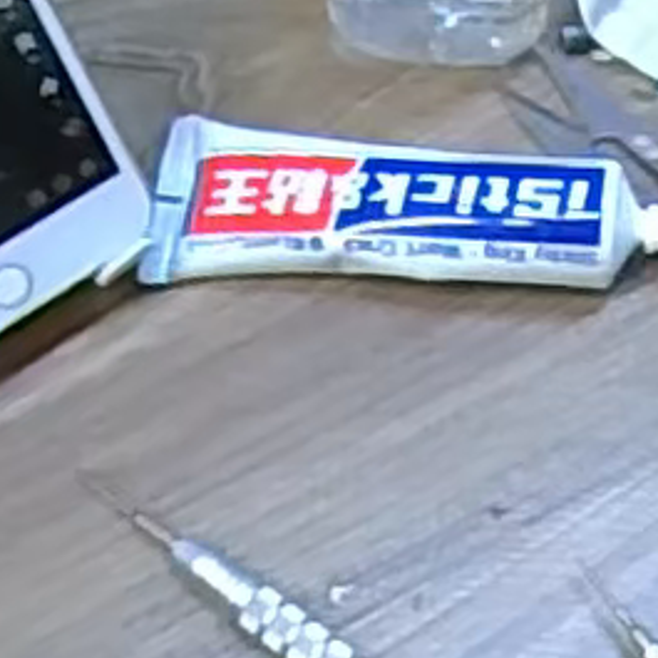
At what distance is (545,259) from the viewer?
0.349 metres

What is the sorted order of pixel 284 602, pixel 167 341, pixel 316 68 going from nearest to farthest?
pixel 284 602
pixel 167 341
pixel 316 68

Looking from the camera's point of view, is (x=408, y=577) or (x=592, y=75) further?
(x=592, y=75)

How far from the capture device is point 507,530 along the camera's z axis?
0.343m

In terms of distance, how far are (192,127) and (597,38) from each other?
0.106 metres

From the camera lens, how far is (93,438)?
0.356 m

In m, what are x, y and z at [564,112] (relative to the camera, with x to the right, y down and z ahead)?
(0.060, -0.055, 0.389)

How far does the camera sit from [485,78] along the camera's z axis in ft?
1.305

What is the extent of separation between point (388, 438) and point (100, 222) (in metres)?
0.081

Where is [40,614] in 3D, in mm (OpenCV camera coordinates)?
(-61, 61, 340)

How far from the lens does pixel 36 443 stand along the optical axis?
0.357 meters

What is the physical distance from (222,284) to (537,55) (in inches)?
4.07

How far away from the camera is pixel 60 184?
34.5cm

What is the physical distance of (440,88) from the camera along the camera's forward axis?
0.397 metres

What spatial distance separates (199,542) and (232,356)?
4.6 centimetres

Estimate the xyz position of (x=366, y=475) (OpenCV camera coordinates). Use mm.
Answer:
(9, 33, 350)

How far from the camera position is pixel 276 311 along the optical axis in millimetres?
368

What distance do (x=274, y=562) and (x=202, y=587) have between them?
17mm

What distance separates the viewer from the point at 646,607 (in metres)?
0.332

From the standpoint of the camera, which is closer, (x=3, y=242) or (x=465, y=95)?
(x=3, y=242)

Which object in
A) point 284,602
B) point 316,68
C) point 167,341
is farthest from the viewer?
point 316,68

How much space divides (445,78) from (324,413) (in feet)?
0.326

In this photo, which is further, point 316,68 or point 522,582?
point 316,68
